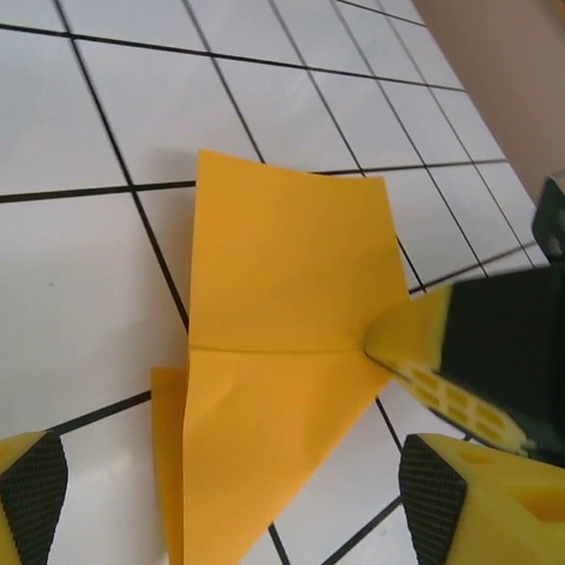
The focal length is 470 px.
Say how far the tool tip is from the orange-yellow paper sheet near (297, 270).
I'd put it at 13.5 cm.
